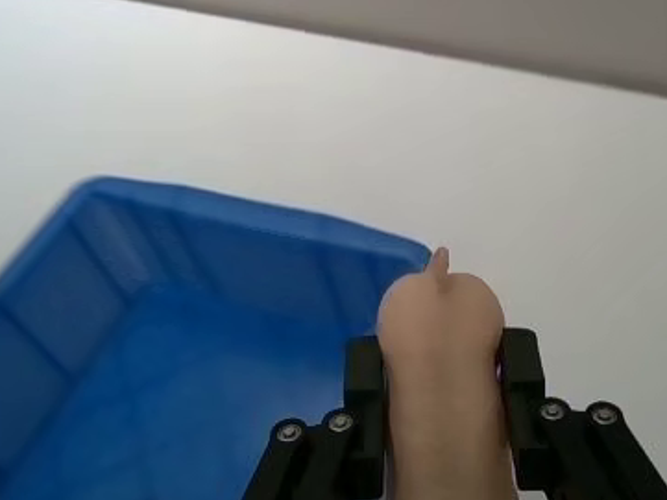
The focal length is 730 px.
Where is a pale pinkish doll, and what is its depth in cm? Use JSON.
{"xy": [438, 369], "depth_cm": 16.2}
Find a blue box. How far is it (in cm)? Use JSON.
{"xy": [37, 342], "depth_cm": 31.8}
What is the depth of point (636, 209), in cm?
38.2
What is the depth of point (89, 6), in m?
0.566
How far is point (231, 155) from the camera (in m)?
0.444
